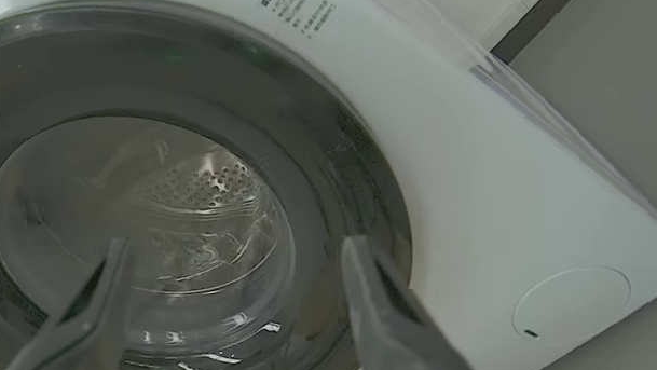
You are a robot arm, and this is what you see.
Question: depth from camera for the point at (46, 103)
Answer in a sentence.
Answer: The point at (46, 103) is at a depth of 387 mm.

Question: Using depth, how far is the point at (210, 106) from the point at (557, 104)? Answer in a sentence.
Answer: The 3D distance between the point at (210, 106) and the point at (557, 104) comes to 685 mm.

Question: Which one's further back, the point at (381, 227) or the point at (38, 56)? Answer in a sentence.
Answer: Looking at the point at (381, 227) and the point at (38, 56), the one further back is the point at (381, 227).

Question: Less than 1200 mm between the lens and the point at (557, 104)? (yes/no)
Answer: Yes.

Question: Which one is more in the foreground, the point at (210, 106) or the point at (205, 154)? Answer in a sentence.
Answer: Of the point at (210, 106) and the point at (205, 154), the lower depth value goes to the point at (210, 106).

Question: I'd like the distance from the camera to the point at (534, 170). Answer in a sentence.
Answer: From the lens, the point at (534, 170) is about 489 mm away.

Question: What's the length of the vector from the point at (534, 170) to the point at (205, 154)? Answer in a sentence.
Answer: The estimated distance from the point at (205, 154) to the point at (534, 170) is 288 mm.

